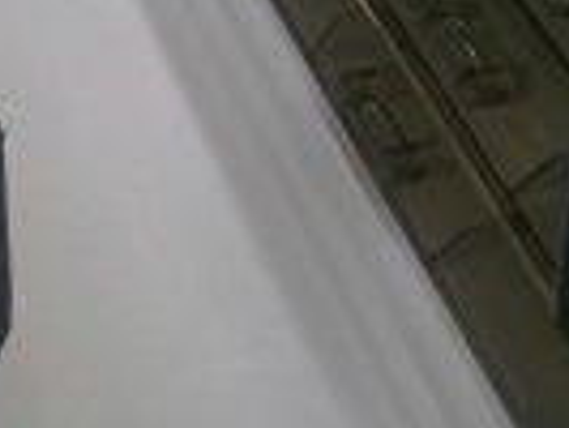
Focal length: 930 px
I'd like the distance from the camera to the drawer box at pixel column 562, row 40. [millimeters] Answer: 214 mm
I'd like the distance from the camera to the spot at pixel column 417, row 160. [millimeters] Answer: 252 mm
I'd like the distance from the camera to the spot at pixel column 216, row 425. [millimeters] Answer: 208 mm
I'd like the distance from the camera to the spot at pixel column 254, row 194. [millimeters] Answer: 247 mm
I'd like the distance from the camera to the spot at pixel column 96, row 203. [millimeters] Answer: 221 mm
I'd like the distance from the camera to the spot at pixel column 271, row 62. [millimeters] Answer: 276 mm
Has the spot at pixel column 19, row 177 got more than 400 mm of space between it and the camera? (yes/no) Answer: No
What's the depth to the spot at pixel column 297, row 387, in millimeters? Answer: 223 mm
